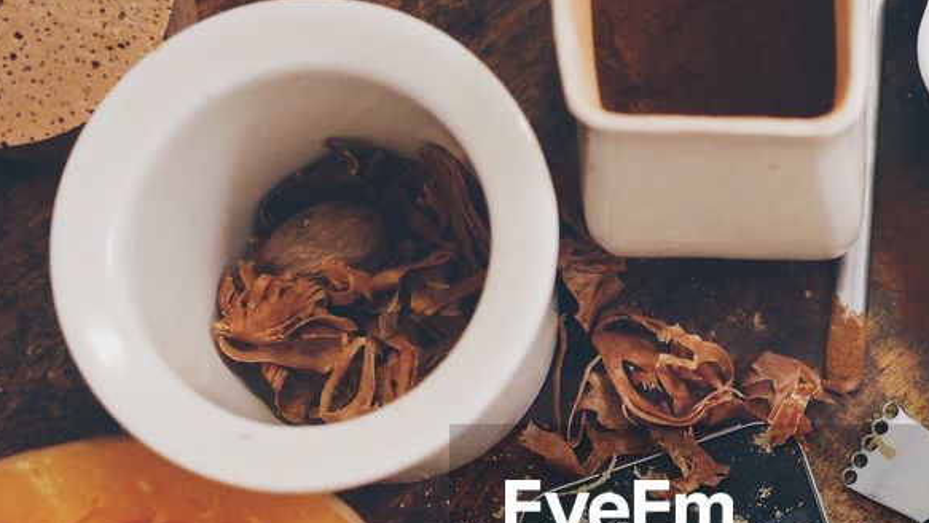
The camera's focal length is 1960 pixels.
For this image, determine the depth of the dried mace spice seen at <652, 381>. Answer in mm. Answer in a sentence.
Looking through the camera, the dried mace spice seen at <652, 381> is about 396 mm away.
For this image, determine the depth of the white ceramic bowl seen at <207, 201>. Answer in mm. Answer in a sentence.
Looking through the camera, the white ceramic bowl seen at <207, 201> is about 357 mm away.
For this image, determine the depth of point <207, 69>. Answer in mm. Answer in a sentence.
Looking through the camera, point <207, 69> is about 338 mm away.
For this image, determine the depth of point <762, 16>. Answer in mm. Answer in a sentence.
Looking through the camera, point <762, 16> is about 375 mm away.
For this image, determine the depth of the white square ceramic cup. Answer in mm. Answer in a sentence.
Looking through the camera, the white square ceramic cup is about 339 mm away.
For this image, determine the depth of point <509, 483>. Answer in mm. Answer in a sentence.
Looking through the camera, point <509, 483> is about 403 mm away.
